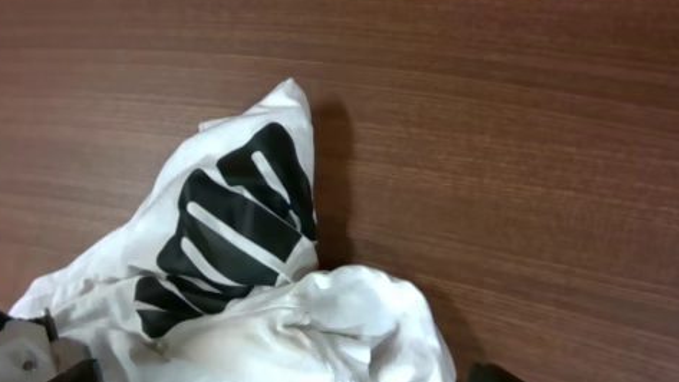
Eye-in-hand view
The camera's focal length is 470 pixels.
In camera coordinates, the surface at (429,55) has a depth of 324 millimeters.
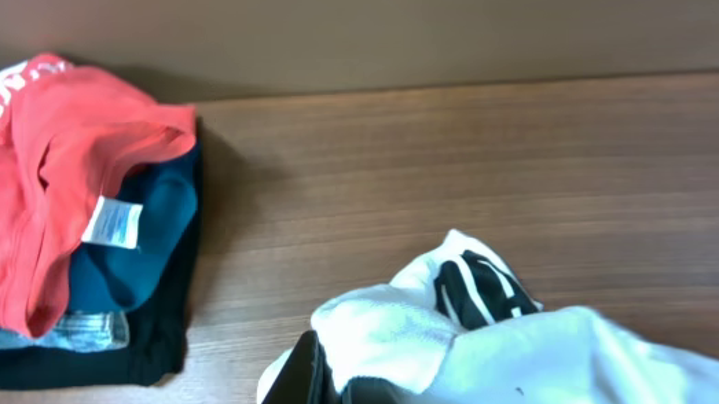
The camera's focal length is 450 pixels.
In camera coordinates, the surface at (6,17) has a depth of 369 millimeters.
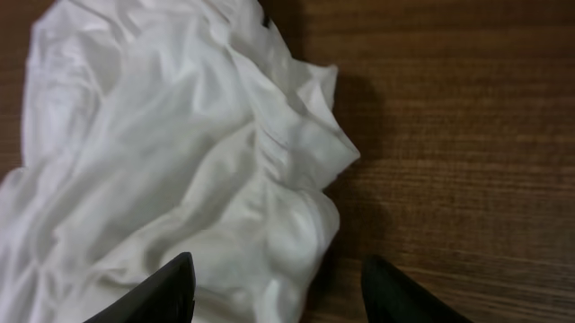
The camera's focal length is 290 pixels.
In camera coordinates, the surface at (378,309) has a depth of 82 millimeters.
